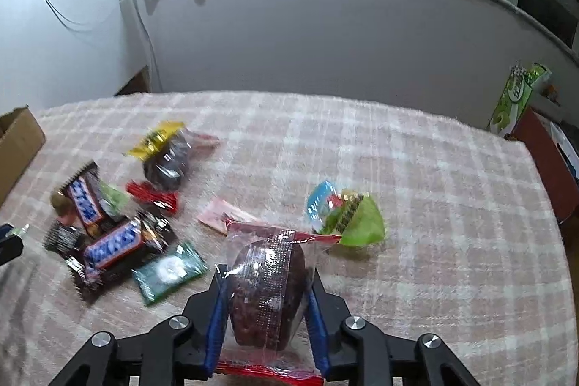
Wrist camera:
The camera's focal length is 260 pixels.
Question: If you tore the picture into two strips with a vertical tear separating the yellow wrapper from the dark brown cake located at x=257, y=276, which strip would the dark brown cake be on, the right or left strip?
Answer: right

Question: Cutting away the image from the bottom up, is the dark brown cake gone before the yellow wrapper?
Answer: yes

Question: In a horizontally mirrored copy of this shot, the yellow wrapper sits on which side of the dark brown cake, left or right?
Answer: right

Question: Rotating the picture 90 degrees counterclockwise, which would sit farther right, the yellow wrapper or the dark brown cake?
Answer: the dark brown cake

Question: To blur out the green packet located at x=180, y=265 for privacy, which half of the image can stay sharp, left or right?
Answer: right

